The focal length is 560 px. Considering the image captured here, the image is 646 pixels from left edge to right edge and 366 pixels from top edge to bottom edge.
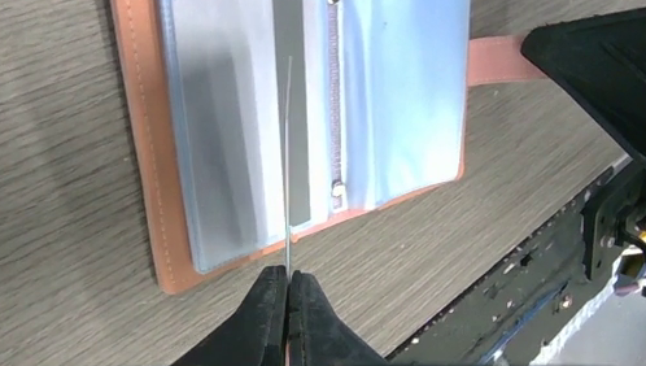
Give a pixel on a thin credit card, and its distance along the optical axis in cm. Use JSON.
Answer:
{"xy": [289, 155], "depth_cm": 20.0}

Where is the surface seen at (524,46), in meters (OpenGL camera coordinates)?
(0.091, 0.062, -0.260)

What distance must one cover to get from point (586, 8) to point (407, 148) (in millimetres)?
169

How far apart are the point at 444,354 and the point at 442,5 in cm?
19.9

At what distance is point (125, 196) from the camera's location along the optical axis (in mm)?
171

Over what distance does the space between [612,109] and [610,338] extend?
36.0 centimetres

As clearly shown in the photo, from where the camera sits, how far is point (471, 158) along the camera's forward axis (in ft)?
0.967

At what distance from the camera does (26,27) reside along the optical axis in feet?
0.462

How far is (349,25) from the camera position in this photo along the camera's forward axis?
0.666 ft

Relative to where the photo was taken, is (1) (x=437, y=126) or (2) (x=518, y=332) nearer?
(1) (x=437, y=126)

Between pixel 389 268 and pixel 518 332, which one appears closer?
pixel 389 268

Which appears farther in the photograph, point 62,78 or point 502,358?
point 502,358

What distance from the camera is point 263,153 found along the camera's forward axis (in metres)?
0.192

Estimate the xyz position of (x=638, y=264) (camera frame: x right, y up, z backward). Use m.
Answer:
(0.280, -0.073, -0.507)

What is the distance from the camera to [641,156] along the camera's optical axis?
22.6cm

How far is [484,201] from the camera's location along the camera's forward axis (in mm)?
314

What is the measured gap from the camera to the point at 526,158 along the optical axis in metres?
0.333

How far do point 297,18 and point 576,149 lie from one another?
0.258 meters
